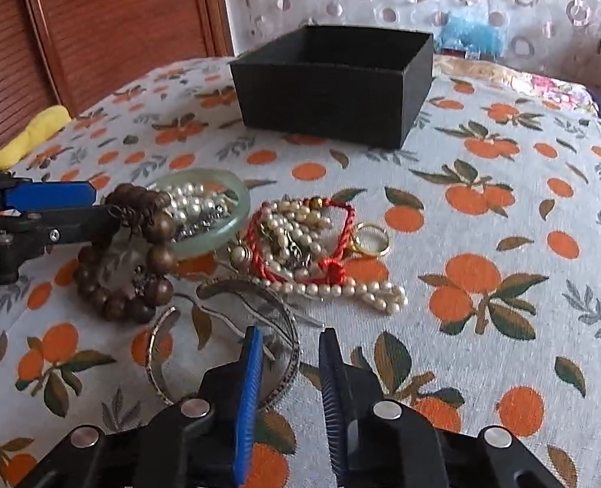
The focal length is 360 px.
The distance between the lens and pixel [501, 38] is 154cm.
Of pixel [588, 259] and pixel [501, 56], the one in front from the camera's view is pixel [588, 259].
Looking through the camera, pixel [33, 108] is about 71cm away.
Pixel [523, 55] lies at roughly 152cm from the camera.
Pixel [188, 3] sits 109cm from the camera.
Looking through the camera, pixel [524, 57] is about 153cm away.
